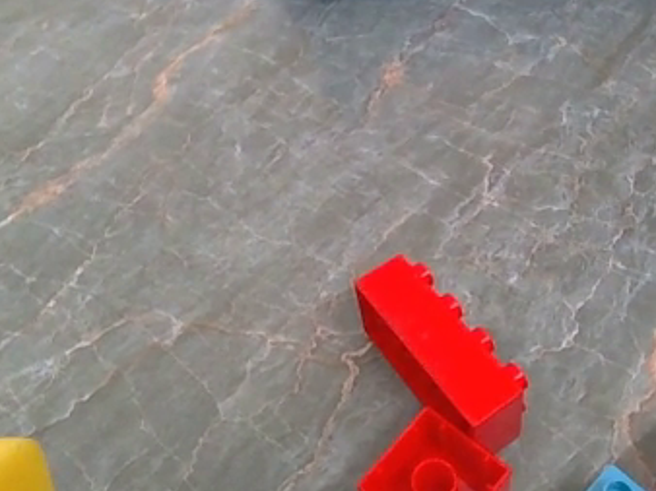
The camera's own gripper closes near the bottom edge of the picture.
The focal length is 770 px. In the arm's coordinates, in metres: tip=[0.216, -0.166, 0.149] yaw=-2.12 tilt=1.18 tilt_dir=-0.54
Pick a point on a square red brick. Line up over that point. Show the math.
Square red brick: pixel (433, 486)
Going straight down, the gripper lands: below the image
Gap right in the image ≈ -0.004 m
Gap up in the image ≈ 0.047 m
Image right, in the arm's axes = (cos(yaw), sin(yaw)) = (cos(-2.12), sin(-2.12)) = (-0.522, -0.853)
Image up, in the arm's axes = (-sin(yaw), cos(yaw)) = (0.853, -0.522)
Move = gap right × image right + gap up × image up = -0.004 × (-0.522, -0.853) + 0.047 × (0.853, -0.522) = (0.042, -0.021) m
New position = tip + move = (0.216, -0.166) + (0.042, -0.021) = (0.258, -0.187) m
Length of the move = √(0.042² + (-0.021)²) = 0.047 m
Lined up before the move (within 0.02 m)? 0.047 ≥ 0.02, so no
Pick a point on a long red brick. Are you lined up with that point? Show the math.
Long red brick: pixel (441, 348)
Going straight down, the gripper lands: below the image
Gap right in the image ≈ -0.001 m
Gap up in the image ≈ 0.084 m
Image right, in the arm's axes = (cos(yaw), sin(yaw)) = (cos(-2.12), sin(-2.12)) = (-0.522, -0.853)
Image up, in the arm's axes = (-sin(yaw), cos(yaw)) = (0.853, -0.522)
Move = gap right × image right + gap up × image up = -0.001 × (-0.522, -0.853) + 0.084 × (0.853, -0.522) = (0.072, -0.043) m
New position = tip + move = (0.216, -0.166) + (0.072, -0.043) = (0.288, -0.209) m
Length of the move = √(0.072² + (-0.043)²) = 0.084 m
Lined up (within 0.02 m)? 0.084 ≥ 0.02, so no
